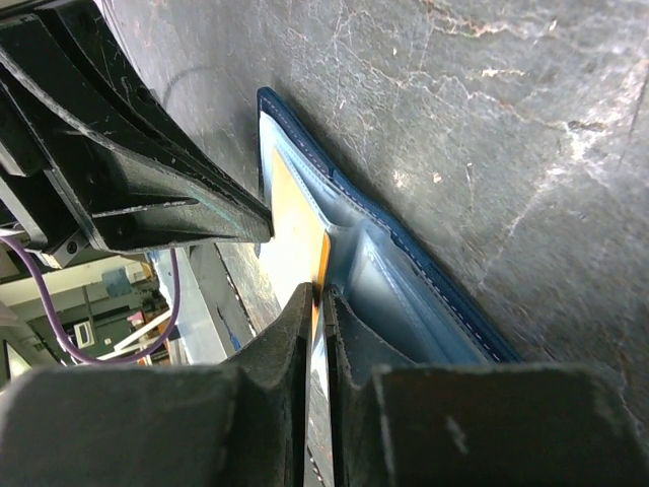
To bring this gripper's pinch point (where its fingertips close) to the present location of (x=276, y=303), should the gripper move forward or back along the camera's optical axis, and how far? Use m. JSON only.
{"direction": "forward", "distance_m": 0.087}

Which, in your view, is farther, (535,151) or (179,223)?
(179,223)

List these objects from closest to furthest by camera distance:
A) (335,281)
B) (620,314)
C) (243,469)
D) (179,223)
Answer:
(243,469)
(620,314)
(335,281)
(179,223)

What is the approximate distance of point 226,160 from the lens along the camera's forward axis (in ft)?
0.80

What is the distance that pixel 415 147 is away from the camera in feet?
0.34

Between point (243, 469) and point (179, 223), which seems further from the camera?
point (179, 223)

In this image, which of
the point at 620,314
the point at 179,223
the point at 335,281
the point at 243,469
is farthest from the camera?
the point at 179,223

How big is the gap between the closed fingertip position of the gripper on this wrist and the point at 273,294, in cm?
9.3

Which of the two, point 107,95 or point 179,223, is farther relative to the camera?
point 179,223

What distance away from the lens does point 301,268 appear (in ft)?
0.54

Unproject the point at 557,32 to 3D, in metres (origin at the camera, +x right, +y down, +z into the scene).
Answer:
(0.040, -0.036, 0.067)

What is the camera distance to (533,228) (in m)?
0.08

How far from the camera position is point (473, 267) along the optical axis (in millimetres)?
97

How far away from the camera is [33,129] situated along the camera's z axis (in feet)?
0.49

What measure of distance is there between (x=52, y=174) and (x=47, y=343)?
6.18 meters

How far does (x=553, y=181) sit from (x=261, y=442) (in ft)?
0.22

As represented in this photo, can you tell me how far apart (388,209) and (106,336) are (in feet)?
18.39

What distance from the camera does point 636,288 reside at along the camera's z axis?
0.07 metres

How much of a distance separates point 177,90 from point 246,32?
0.526ft

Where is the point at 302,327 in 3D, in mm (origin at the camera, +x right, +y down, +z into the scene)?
(-5, 21, 102)

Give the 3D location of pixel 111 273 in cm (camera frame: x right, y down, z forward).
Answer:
(-282.0, 37.9, 525.6)

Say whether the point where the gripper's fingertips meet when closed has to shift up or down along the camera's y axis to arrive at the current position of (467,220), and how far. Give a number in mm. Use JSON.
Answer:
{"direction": "up", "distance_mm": 23}

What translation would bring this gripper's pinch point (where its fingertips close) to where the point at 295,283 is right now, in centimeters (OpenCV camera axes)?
(-1.0, 0.0, 3.0)

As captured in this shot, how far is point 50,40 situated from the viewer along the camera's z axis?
5.62 inches

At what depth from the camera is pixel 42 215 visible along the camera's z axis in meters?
0.17

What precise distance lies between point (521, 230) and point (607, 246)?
1.6 centimetres
